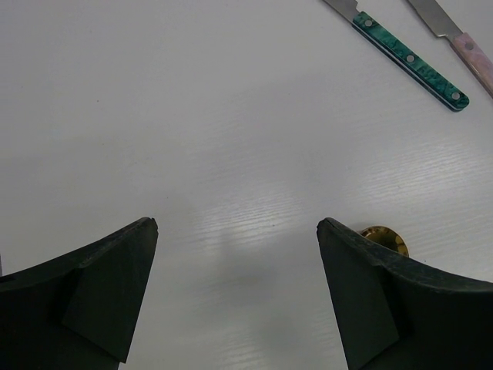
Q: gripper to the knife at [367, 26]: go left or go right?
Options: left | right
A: right
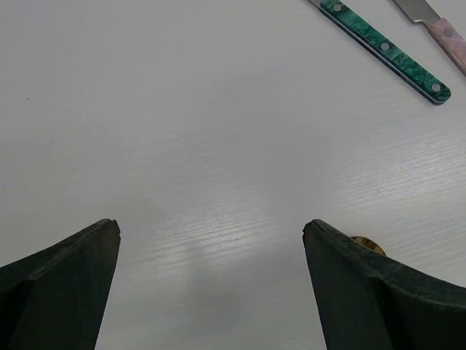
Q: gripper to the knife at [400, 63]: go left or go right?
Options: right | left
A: right
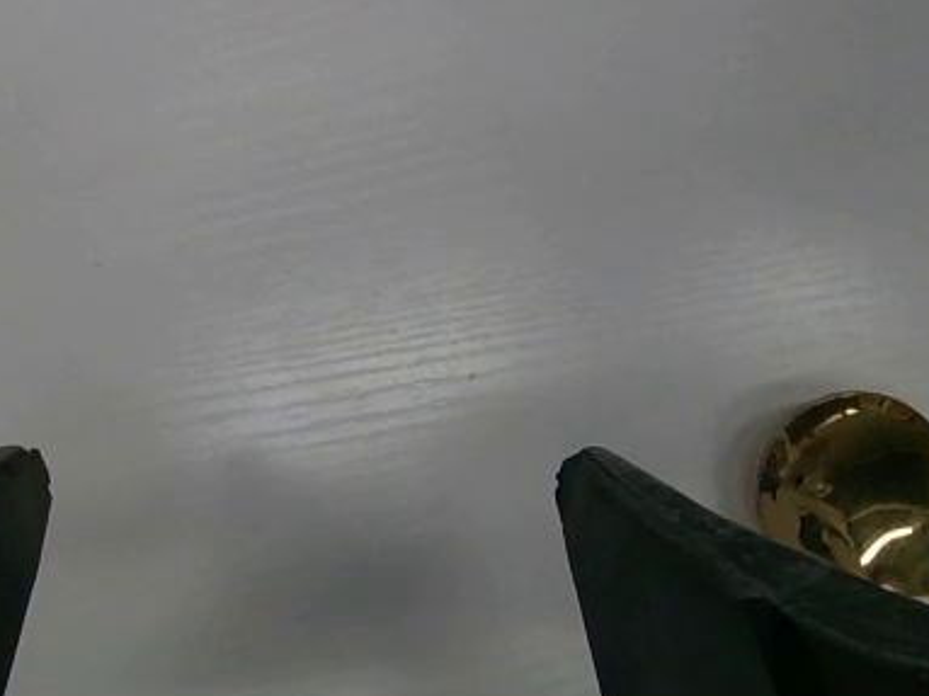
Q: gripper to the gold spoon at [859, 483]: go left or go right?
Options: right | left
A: right
